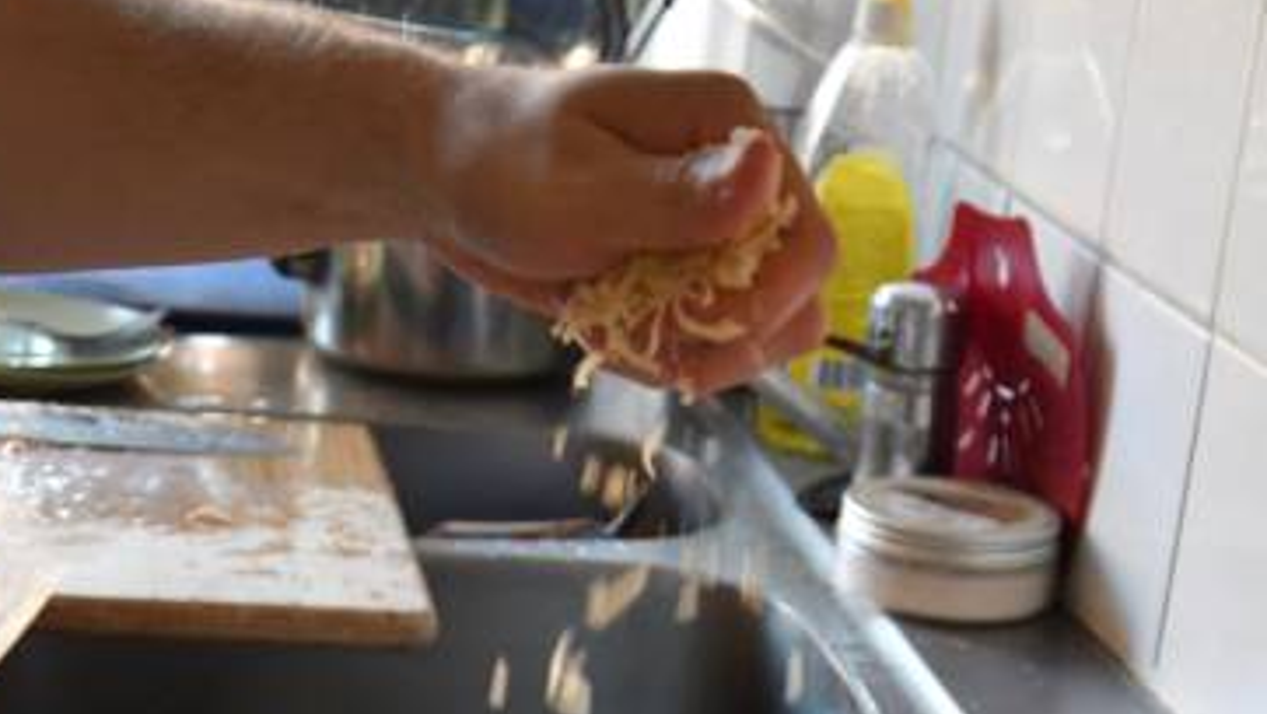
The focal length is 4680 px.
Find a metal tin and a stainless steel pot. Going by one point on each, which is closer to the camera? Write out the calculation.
Metal tin: pixel (950, 551), depth ≈ 201.4 cm
Stainless steel pot: pixel (418, 316), depth ≈ 242.4 cm
Compare the depths: 201.4 < 242.4
Closer to the camera: metal tin
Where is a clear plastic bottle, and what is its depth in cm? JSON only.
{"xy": [862, 180], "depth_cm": 219.9}
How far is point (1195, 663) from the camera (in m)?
1.903
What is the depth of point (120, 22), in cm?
178.8
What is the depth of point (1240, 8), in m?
1.847
